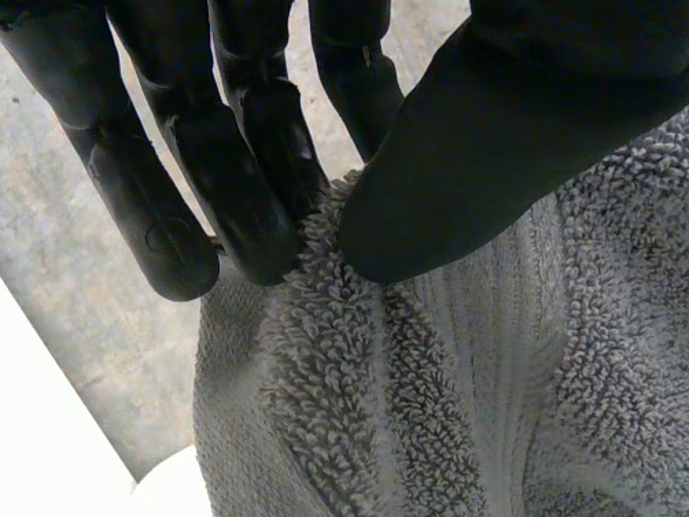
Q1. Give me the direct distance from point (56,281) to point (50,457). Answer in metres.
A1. I get 0.213 metres.

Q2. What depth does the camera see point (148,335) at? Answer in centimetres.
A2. Close to 66.6 centimetres.

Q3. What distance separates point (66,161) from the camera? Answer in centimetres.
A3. Estimated at 63.1 centimetres.

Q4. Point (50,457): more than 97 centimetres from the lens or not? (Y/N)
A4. N.

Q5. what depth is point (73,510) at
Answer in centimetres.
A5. It's about 52.1 centimetres away.

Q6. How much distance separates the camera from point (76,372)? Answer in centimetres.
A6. I'd estimate 65.6 centimetres.

